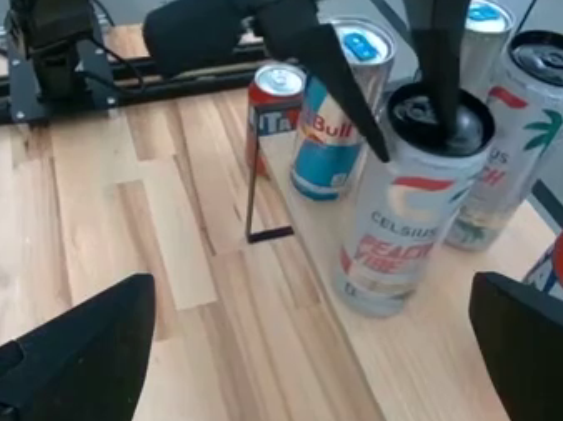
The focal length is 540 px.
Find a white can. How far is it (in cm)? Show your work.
Location: (412, 187)
Endpoints: (360, 182), (450, 217)
Span in the image = √((450 − 360)² + (217 − 182)²) = 97 px
Real span ≈ 4.8 cm
Distance = focal length × real span ÷ span in the image = 540 × 4.8 ÷ 97 = 26.7 cm
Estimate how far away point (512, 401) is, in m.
0.092
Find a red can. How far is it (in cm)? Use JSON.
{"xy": [279, 82], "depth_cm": 55.5}
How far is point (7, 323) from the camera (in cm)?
49.3
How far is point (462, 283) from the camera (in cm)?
38.6
